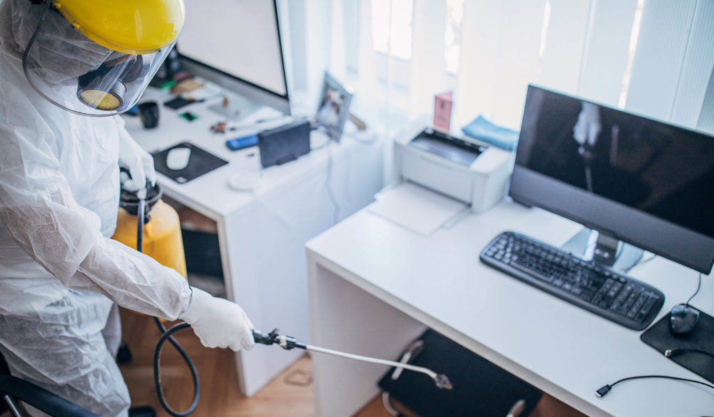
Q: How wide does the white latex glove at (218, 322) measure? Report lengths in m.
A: I'd say 0.11 meters.
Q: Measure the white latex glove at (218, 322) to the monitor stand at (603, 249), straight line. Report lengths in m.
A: Approximately 0.92 meters.
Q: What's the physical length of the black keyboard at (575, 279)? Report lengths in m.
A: It's 0.41 meters long.
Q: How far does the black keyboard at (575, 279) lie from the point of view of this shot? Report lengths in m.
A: Looks like 1.98 meters.
